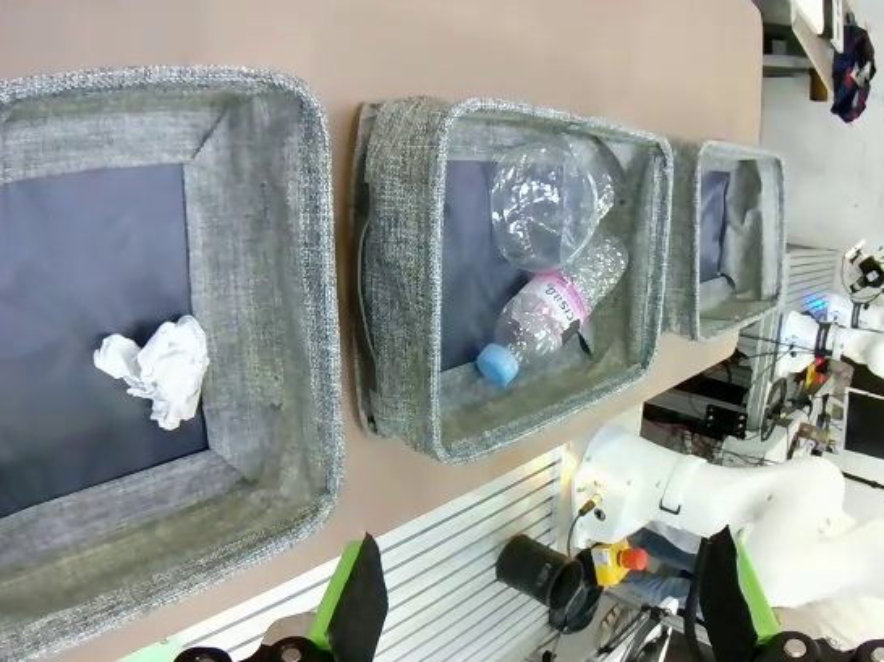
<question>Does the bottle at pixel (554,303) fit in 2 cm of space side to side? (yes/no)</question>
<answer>No.</answer>
